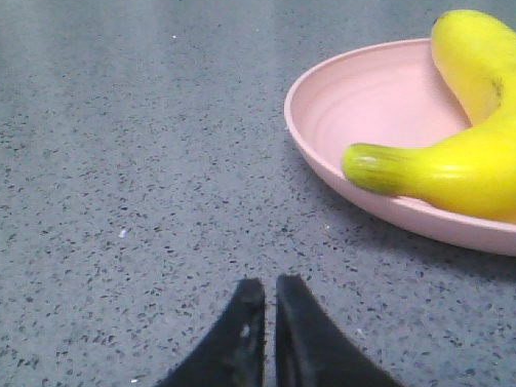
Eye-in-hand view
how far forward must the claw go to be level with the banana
2.8 in
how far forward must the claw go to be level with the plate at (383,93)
8.5 in
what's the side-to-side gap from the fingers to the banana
3.3 in to the right
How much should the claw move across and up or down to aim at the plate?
2.9 in to the right, 0.8 in up
